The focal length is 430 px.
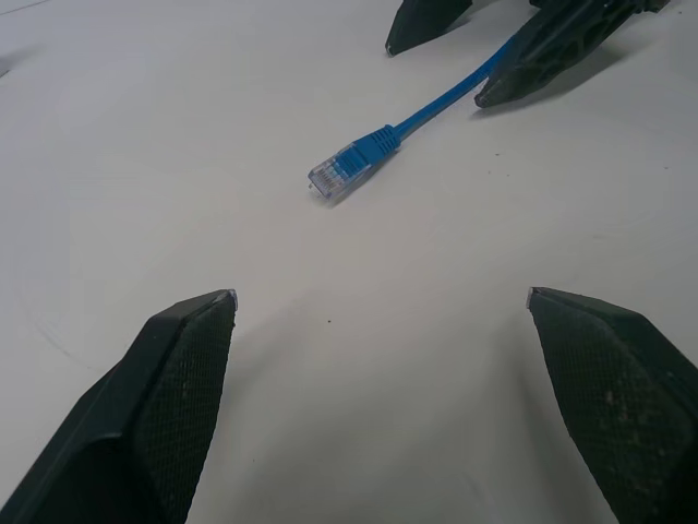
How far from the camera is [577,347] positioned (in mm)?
81

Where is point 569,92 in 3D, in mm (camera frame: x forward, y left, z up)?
(183, -95, 74)

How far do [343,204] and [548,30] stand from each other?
0.096 meters

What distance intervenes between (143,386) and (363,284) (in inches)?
3.36

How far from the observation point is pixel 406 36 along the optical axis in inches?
8.35

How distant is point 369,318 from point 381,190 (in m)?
0.055

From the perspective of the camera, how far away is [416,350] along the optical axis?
0.406 feet

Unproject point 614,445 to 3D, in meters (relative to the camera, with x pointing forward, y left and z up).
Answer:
(0.069, -0.043, -0.030)

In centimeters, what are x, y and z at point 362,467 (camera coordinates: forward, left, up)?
(10.7, -0.3, -5.1)

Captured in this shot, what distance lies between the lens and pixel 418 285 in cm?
13.6

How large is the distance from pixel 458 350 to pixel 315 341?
41 mm

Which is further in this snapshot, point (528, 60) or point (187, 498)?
point (528, 60)

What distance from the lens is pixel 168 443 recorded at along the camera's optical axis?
0.214 feet

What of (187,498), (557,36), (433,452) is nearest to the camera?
(187,498)

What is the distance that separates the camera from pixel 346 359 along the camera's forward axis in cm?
12.4

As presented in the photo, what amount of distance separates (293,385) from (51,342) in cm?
8.5

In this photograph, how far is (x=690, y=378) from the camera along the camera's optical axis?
0.061m

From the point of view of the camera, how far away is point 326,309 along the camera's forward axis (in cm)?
13.4

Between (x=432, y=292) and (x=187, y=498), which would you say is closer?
(x=187, y=498)

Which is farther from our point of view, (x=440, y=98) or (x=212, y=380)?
(x=440, y=98)

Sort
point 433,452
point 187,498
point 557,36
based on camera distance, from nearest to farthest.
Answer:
1. point 187,498
2. point 433,452
3. point 557,36

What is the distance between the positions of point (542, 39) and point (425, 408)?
13.5 cm

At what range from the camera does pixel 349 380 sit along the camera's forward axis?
120 millimetres
